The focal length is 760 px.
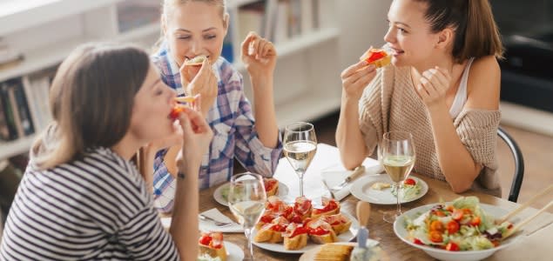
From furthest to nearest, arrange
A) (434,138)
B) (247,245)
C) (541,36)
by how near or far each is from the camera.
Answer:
(541,36) → (434,138) → (247,245)

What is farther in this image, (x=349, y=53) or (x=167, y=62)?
(x=349, y=53)

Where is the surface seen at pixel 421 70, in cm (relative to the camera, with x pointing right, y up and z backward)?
(45, 19, -236)

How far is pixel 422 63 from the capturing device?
7.68 feet

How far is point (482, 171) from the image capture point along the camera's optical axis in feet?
7.49

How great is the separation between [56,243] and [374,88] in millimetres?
1264

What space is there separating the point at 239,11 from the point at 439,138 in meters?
2.34

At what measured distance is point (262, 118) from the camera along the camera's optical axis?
2318 mm

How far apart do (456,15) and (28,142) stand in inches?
82.4

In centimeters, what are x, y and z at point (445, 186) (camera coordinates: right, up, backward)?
(47, -15, -211)

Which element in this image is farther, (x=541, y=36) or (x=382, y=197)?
(x=541, y=36)

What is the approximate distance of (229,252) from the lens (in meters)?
1.78

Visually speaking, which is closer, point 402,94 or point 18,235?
point 18,235

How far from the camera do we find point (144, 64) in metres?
1.61

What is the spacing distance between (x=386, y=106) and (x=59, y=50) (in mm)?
1832

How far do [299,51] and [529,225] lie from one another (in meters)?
3.10

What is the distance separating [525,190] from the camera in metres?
3.93

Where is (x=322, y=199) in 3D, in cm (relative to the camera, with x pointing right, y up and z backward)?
(12, -18, -197)

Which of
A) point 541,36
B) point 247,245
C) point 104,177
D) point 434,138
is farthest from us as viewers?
point 541,36

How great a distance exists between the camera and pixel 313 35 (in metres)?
4.56

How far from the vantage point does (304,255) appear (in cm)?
169

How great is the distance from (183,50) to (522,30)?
121 inches

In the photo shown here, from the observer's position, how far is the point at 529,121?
466 centimetres
